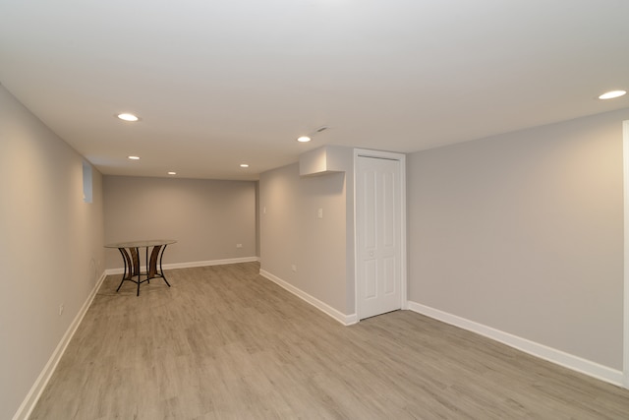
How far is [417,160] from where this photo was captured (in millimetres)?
4020

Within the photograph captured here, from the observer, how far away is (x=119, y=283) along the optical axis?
18.4ft

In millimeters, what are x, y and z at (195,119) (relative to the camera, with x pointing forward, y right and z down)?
(2418, -1011, -766)

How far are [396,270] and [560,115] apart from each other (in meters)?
2.54

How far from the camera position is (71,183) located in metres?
3.40

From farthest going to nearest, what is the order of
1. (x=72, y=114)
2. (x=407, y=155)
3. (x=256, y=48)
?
(x=407, y=155), (x=72, y=114), (x=256, y=48)

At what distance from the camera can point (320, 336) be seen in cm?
329

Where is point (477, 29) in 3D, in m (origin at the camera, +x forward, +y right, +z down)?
(1.21, 0.69, -0.76)

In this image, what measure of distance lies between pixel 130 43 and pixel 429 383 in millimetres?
3059

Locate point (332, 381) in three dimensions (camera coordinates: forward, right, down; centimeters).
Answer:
(245, 16, 146)

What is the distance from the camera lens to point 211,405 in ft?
7.04

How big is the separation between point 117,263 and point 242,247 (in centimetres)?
280

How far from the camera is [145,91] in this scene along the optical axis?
1834mm

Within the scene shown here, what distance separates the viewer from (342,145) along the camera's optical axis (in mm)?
3543

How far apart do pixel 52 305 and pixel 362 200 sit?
11.2 ft

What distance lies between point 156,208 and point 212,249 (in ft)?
5.43

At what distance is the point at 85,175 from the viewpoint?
485 centimetres

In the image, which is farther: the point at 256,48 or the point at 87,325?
the point at 87,325

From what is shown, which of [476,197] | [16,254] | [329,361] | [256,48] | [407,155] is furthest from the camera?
[407,155]

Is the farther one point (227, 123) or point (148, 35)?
point (227, 123)

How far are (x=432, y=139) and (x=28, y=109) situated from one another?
3.69m

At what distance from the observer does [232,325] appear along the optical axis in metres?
3.62

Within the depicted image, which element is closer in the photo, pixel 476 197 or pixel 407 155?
pixel 476 197
